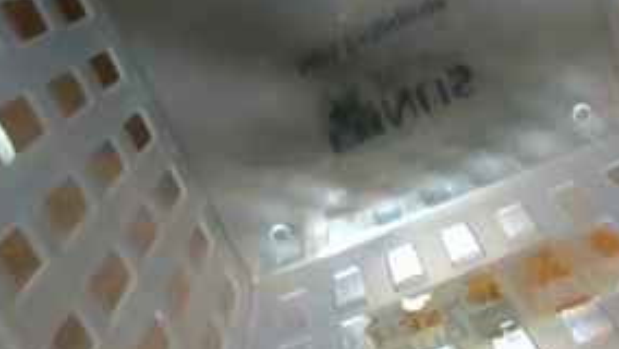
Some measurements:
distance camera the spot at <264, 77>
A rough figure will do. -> 16 centimeters
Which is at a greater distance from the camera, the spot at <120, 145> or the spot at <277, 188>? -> the spot at <277, 188>
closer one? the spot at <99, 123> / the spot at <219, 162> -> the spot at <99, 123>
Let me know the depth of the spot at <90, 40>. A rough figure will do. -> 15 centimeters
